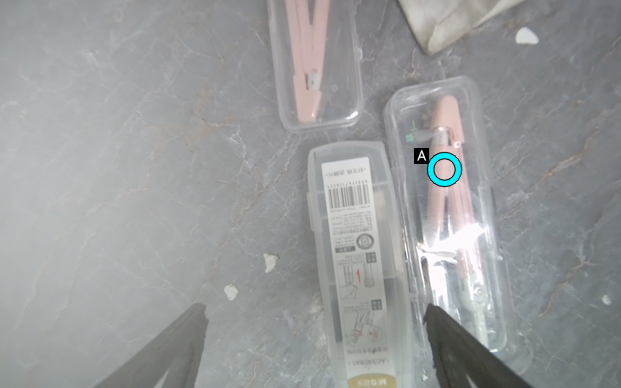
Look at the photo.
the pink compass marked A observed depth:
117 mm
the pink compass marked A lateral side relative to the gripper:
right
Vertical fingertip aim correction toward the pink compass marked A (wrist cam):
up
